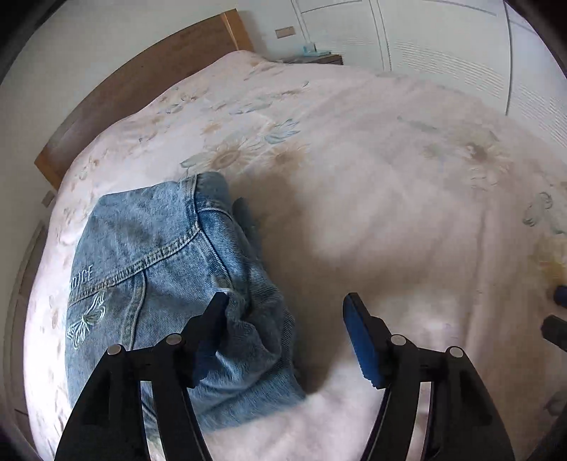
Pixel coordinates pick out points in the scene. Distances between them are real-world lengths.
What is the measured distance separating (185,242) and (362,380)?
0.134 meters

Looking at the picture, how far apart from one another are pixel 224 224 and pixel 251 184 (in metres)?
0.091

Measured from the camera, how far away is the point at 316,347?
0.353 feet

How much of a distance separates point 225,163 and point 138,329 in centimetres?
21.6

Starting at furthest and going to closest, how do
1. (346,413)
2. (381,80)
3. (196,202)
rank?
1. (381,80)
2. (196,202)
3. (346,413)

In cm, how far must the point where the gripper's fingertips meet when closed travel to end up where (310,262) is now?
2.8

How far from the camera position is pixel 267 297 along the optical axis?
0.113 metres

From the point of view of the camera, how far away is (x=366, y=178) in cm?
16.8

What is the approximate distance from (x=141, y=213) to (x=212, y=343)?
0.456 feet

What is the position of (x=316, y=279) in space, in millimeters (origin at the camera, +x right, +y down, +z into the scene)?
(20, 25, 132)

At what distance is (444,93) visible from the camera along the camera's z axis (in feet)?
0.772

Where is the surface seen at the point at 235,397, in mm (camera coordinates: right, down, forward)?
(-25, 82, 88)

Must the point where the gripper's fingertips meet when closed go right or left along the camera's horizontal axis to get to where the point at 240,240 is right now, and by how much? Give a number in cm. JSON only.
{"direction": "left", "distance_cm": 2.7}

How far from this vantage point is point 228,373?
8.4 centimetres

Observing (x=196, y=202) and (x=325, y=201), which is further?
(x=325, y=201)

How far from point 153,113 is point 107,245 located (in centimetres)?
99.6

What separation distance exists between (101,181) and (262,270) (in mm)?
802

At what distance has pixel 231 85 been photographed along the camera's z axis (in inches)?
26.36

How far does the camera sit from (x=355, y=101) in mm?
269

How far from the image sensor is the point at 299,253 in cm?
14.7

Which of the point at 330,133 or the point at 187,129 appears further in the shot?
the point at 187,129

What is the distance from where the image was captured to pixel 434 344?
8.7cm

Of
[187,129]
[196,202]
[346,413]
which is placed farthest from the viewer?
[187,129]

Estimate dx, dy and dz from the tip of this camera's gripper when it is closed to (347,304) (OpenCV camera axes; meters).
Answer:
(0.031, -0.003, -0.030)

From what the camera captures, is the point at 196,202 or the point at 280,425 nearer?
the point at 280,425

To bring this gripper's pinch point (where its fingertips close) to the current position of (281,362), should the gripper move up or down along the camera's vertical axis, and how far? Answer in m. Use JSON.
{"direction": "down", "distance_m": 0.026}

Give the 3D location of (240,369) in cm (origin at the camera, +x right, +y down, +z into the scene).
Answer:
(-2.0, 6.0, 8.5)
